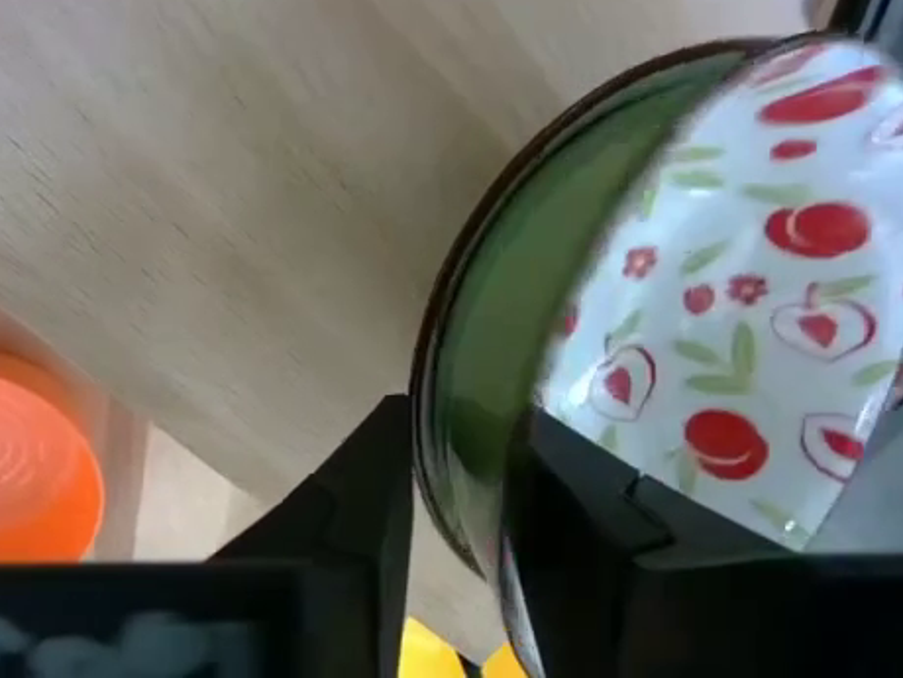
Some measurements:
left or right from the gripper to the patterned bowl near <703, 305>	right
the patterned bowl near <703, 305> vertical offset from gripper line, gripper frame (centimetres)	1.1 up
